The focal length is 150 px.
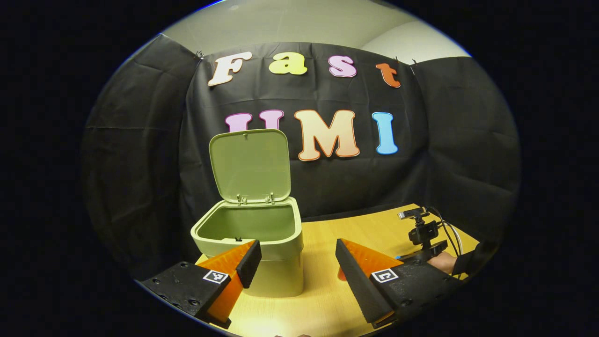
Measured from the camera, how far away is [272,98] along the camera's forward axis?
66.3 cm

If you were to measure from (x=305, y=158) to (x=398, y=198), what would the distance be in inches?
26.98

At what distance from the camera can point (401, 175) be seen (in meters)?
0.77

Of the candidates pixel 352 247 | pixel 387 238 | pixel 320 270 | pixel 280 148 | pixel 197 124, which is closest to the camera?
pixel 352 247

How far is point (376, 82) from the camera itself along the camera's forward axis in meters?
0.66

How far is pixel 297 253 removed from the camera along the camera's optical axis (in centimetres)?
19.9

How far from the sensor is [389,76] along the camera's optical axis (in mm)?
640

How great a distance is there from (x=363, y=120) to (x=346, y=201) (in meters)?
0.52

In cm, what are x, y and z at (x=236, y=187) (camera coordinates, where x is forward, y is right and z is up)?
(33.0, -15.2, -4.7)

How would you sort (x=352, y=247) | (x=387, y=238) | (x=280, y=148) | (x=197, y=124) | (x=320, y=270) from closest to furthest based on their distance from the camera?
(x=352, y=247) → (x=280, y=148) → (x=320, y=270) → (x=387, y=238) → (x=197, y=124)

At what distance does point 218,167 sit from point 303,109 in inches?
21.68

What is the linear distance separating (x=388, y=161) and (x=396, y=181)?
172 millimetres

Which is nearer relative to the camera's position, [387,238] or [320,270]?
[320,270]

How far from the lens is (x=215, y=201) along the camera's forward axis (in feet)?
2.46

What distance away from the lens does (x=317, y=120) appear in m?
0.70

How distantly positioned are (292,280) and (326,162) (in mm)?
613

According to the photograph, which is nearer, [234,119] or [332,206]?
[234,119]

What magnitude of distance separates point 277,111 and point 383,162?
25.43 inches

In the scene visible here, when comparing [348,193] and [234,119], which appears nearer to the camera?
[234,119]

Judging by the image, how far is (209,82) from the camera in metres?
0.60

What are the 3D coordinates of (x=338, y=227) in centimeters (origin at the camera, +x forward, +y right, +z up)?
(60.8, 17.5, -29.0)

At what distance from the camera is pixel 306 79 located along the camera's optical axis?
66.1cm

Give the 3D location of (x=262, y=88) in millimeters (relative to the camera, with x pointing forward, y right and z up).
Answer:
(647, -198, 493)
